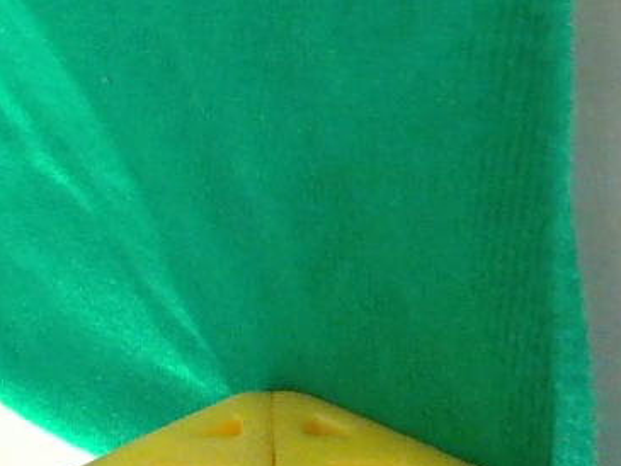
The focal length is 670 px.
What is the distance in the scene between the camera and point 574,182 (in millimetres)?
63

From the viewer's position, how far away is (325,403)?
0.284 ft

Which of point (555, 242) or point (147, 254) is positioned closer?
point (555, 242)

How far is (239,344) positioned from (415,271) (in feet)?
0.11

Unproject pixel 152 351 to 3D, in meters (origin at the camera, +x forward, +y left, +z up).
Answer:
(0.112, 0.027, -0.020)

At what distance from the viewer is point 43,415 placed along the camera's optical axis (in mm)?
142

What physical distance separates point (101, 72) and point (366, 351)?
0.06 metres

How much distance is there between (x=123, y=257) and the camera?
111 mm

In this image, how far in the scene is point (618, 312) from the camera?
0.07 metres

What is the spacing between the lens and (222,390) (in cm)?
10.2

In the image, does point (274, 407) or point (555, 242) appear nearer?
point (555, 242)

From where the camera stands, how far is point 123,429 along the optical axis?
0.397ft

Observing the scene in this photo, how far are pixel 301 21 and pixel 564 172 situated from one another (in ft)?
0.11

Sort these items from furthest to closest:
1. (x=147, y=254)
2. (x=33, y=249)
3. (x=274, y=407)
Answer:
(x=33, y=249)
(x=147, y=254)
(x=274, y=407)

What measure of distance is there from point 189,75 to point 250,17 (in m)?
0.01

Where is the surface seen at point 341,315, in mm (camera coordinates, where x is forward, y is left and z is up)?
(83, -4, -10)

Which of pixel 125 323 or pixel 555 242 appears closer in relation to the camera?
pixel 555 242

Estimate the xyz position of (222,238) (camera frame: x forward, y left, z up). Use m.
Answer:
(0.093, 0.012, -0.001)

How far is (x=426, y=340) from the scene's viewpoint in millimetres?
76

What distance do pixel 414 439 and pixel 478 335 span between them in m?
0.01

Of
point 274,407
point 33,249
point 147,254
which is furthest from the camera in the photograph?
point 33,249

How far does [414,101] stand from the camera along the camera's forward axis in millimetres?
69

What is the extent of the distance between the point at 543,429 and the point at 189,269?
0.05 metres
